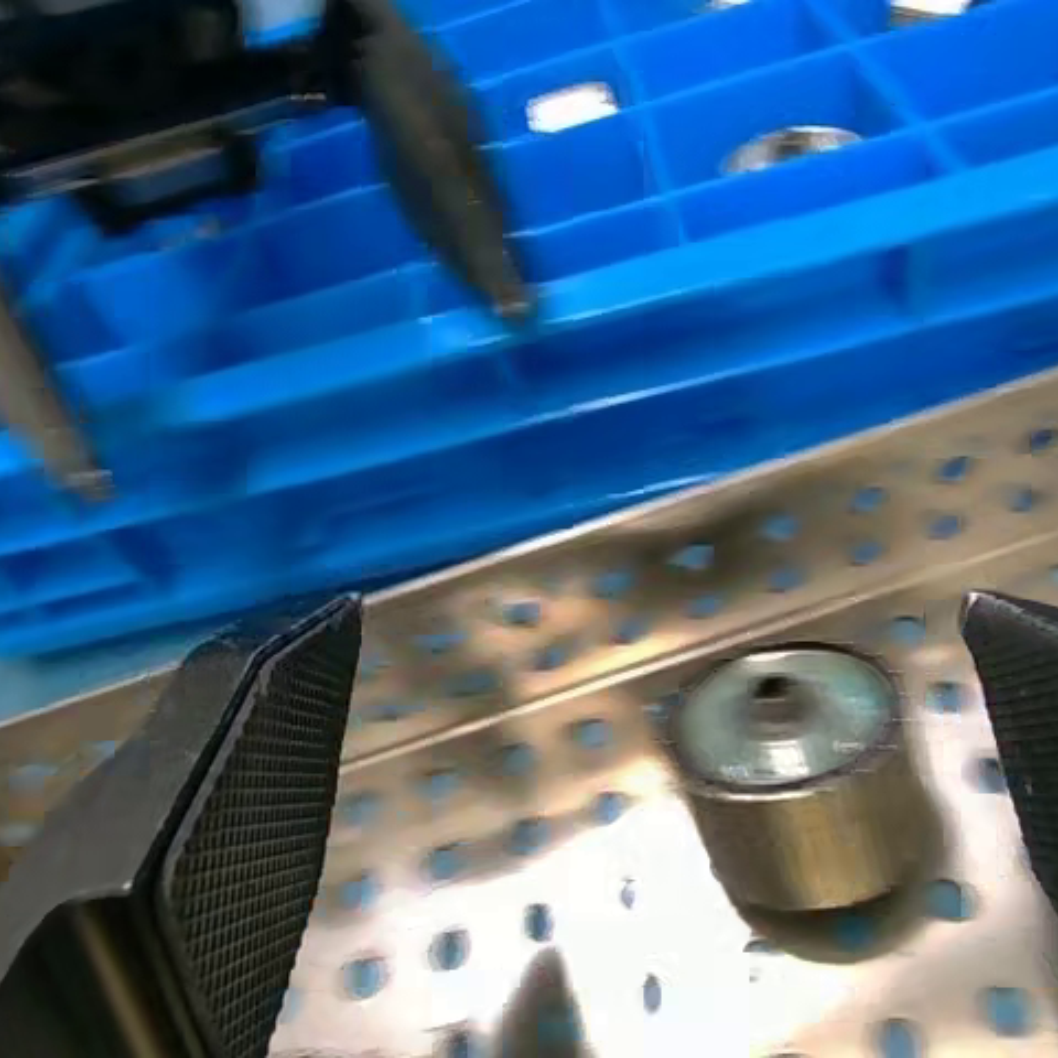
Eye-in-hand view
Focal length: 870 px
Edge to edge, how wide is the metal roller at column 785, row 739? Answer: ~27 mm
At what distance from the camera does the metal roller at column 785, row 739 appear? Answer: ~108 mm
